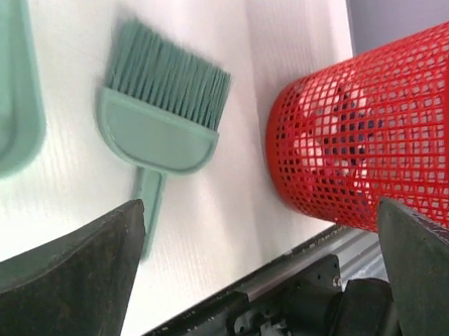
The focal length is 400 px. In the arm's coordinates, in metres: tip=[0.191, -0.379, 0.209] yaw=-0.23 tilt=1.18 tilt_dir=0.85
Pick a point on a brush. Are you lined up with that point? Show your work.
Brush: pixel (161, 112)
Spot straight below the gripper: (57, 204)
Gap right in the picture ≈ 0.081 m
Gap up in the picture ≈ 0.078 m
Picture right, in the arm's axes = (cos(yaw), sin(yaw)) = (cos(-0.23), sin(-0.23)) = (0.974, -0.228)
Picture up, in the arm's axes = (-sin(yaw), cos(yaw)) = (0.228, 0.974)
Move = gap right * picture right + gap up * picture up = 0.081 * (0.974, -0.228) + 0.078 * (0.228, 0.974) = (0.097, 0.058) m
Goal = tip + move = (0.191, -0.379) + (0.097, 0.058) = (0.288, -0.321) m
Length of the move = sqrt(0.097^2 + 0.058^2) = 0.113 m
Lined up (within 0.02 m)? 0.113 >= 0.02, so no
